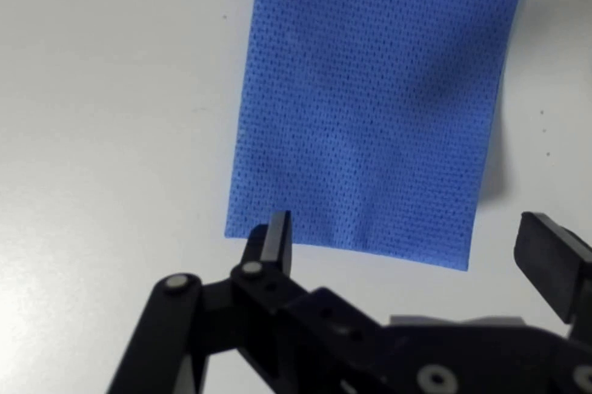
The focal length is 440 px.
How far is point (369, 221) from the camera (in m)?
0.243
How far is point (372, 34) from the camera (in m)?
0.225
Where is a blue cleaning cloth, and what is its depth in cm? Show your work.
Pixel: (379, 36)
Endpoints: (245, 79), (493, 114)
Size in pixels = √((493 − 245)² + (114 − 79)²) = 250 px
Real size ≈ 13.2 cm
Distance = focal length × real size / size in pixels = 440 × 13.2 / 250 = 23.2 cm
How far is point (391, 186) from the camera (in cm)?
24.2
